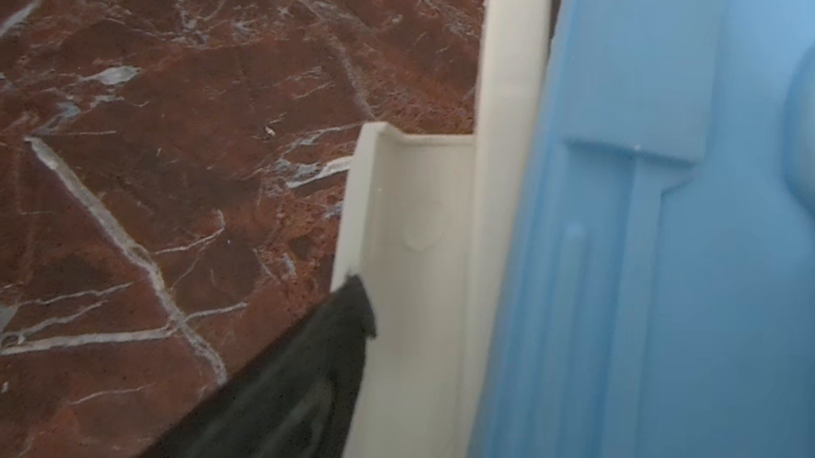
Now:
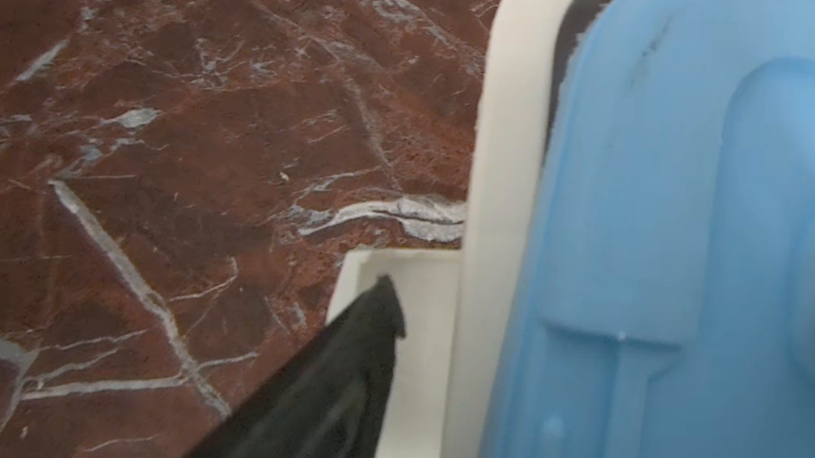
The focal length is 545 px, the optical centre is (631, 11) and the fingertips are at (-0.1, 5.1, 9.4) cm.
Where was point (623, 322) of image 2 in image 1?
[638, 136]
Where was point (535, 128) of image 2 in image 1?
[541, 0]
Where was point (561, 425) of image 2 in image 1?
[582, 229]
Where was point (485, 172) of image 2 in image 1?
[496, 35]
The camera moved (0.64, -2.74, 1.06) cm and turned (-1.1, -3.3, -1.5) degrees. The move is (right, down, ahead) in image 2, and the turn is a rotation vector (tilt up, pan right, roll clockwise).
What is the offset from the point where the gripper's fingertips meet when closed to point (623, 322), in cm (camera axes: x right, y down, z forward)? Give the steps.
Match in image 1: (638, 136)
Lens distortion: small
With the camera's turn undone = (638, 136) rotated by (1.1, 3.3, 1.5) degrees = (666, 126)
Disparity in y = 126 - 322 = -196 px
Pixels from centre = 126 - 11 = 115 px
Depth = (focal length * move down - pixels from centre * move ahead) / disparity = (545 * (-2.74) - 115 * 1.06) / (-196) = (-1493.3 - 121.9) / (-196) = -1615.2 / (-196) = 8.2 cm
Right of the camera ≈ -0.1 cm
Down from the camera ≈ 4.4 cm
From the fingertips = (right, down, depth) - fingertips = (-0.1, 4.4, 8.2) - (-0.1, 5.1, 9.4) = (0.0, -0.7, -1.2) cm
Between the fingers? maybe
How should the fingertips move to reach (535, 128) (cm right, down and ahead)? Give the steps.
Match in image 1: (541, 0)
Lens distortion: small
With the camera's turn undone = (541, 0) rotated by (1.1, 3.3, 1.5) degrees = (573, -12)
Disparity in y = -12 - 128 = -140 px
Pixels from centre = -12 - 11 = -23 px
Depth = (focal length * move down - pixels from centre * move ahead) / disparity = (545 * (-2.74) - (-23) * 1.06) / (-140) = (-1493.3 - (-24.38)) / (-140) = -1468.92 / (-140) = 10.5 cm
Right of the camera ≈ -1.8 cm
Down from the camera ≈ 2.1 cm
From the fingertips = (right, down, depth) - fingertips = (-1.8, 2.1, 10.5) - (-0.1, 5.1, 9.4) = (-1.7, -3.0, 1.1) cm
Between the fingers? no
